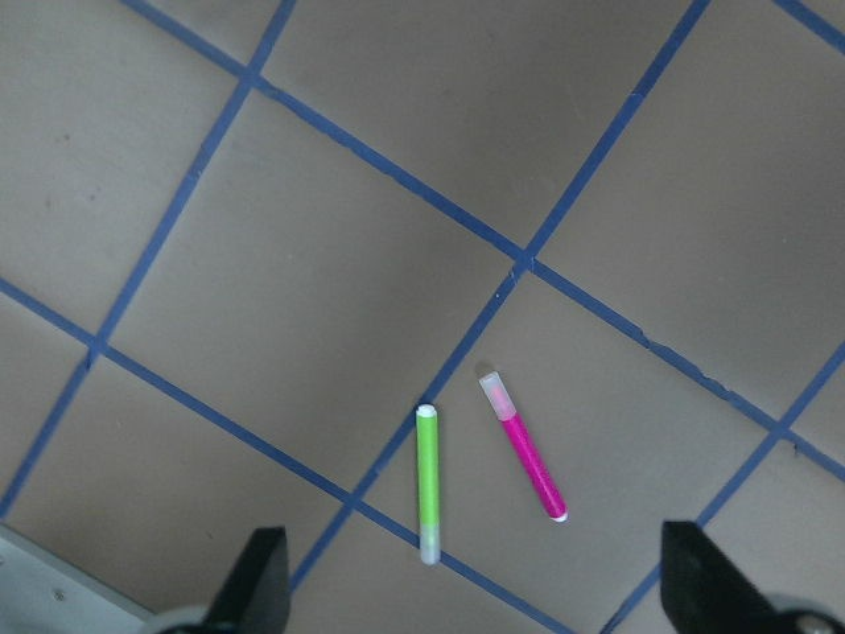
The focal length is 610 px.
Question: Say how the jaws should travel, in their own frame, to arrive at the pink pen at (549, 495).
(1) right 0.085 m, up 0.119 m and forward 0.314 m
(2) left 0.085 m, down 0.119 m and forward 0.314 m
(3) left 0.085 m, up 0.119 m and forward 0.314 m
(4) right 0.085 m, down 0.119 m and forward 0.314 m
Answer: (4) right 0.085 m, down 0.119 m and forward 0.314 m

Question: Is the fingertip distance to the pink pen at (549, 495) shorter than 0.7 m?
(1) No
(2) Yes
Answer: (2) Yes

